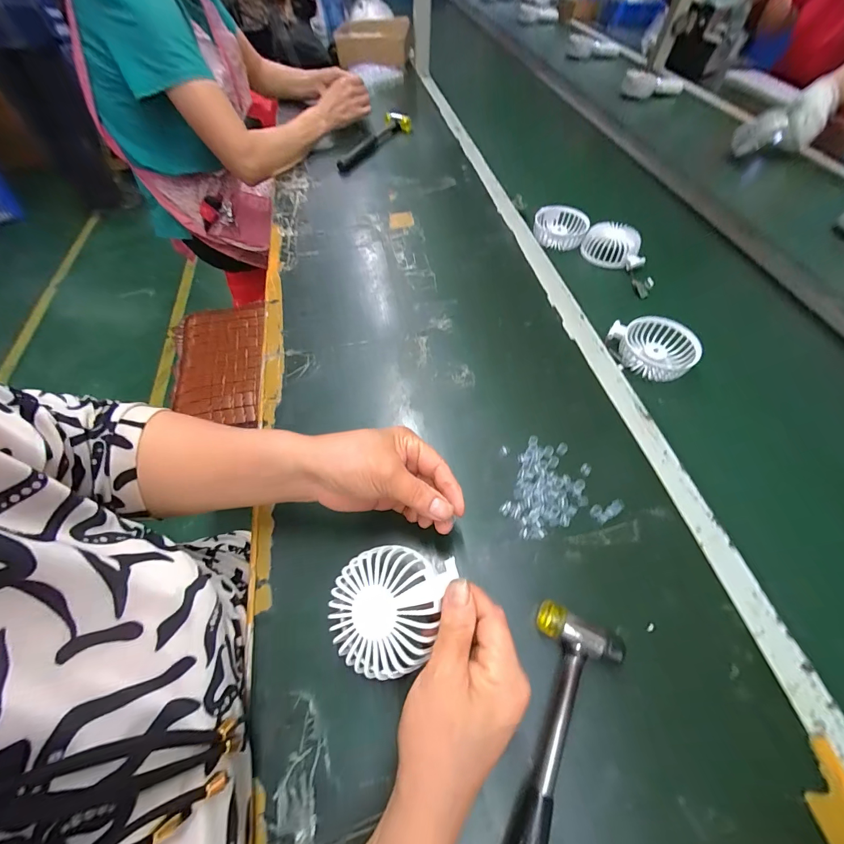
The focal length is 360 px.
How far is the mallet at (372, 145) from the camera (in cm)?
78.8
